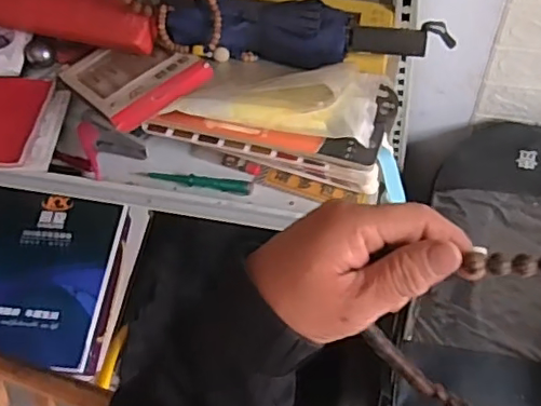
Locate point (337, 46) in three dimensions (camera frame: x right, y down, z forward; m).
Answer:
(0.083, -0.191, 0.734)

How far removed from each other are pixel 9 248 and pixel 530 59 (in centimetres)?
111.7

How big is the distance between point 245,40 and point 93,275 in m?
0.760

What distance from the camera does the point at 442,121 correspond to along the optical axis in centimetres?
106.1

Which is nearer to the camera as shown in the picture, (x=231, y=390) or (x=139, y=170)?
(x=231, y=390)

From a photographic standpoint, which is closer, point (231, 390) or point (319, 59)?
point (231, 390)

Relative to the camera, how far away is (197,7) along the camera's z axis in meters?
0.734

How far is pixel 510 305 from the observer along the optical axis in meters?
0.838

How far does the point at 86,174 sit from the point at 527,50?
65.0 centimetres

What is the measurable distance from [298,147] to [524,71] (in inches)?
17.83

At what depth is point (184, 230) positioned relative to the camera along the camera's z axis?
51.63 inches

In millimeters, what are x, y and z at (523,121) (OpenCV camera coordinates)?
(437, -141, 1018)

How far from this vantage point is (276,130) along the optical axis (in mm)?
689

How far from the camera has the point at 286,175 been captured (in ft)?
2.377

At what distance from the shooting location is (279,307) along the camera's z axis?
0.325 meters

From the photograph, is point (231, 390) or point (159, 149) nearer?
point (231, 390)

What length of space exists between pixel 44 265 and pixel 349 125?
91.5 centimetres

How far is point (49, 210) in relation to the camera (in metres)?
1.390

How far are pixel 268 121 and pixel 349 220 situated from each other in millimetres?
376

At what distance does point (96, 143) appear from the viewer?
2.496 ft

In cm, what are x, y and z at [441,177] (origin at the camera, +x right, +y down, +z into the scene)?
(28.6, -4.3, 99.4)
